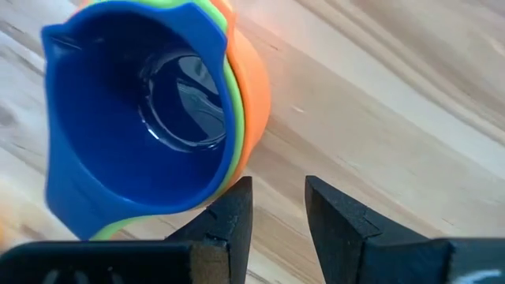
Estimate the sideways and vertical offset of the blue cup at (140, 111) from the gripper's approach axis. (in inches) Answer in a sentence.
In gripper coordinates, pointing the fingers straight at the blue cup at (140, 111) calls for a shift of 2.8 inches to the left and 1.0 inches up.
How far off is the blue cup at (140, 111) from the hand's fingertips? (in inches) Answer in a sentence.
The distance separating the blue cup at (140, 111) from the fingertips is 3.3 inches.
